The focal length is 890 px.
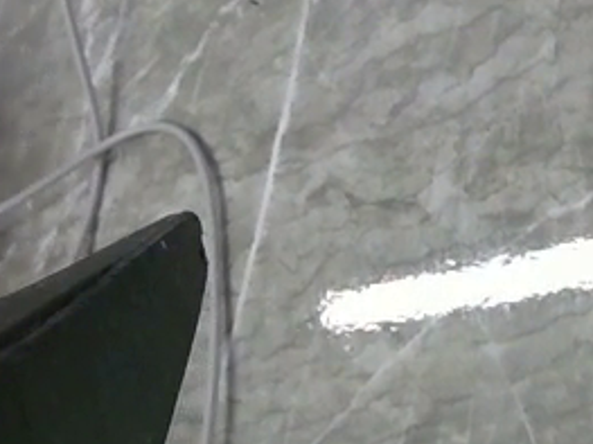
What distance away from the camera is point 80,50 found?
39.0 cm

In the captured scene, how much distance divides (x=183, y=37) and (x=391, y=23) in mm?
97

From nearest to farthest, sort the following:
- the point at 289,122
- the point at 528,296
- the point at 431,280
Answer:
1. the point at 528,296
2. the point at 431,280
3. the point at 289,122

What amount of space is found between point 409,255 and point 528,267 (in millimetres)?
41

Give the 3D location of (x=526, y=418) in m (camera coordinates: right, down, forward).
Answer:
(0.065, 0.055, 0.249)

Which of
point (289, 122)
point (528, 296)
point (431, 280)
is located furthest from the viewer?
point (289, 122)

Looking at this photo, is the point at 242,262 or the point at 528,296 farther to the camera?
the point at 242,262

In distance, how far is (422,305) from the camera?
0.274 m

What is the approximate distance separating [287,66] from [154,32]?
0.073 m

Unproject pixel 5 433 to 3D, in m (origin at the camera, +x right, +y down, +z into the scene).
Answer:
(-0.028, 0.021, 0.098)

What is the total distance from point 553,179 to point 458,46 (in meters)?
0.055

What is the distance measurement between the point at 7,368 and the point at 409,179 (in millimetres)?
196

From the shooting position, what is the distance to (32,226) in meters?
0.399

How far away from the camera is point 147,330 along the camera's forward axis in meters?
0.133

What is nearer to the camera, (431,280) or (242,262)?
(431,280)

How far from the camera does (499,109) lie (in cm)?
26.3

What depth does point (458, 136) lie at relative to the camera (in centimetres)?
27.1

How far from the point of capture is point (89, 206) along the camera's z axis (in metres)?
0.378

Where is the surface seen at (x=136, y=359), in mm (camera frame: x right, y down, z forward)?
(-21, 18, 130)

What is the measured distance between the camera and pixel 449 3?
0.910 ft

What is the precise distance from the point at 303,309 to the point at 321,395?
1.12 inches

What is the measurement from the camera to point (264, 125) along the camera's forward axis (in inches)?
12.69
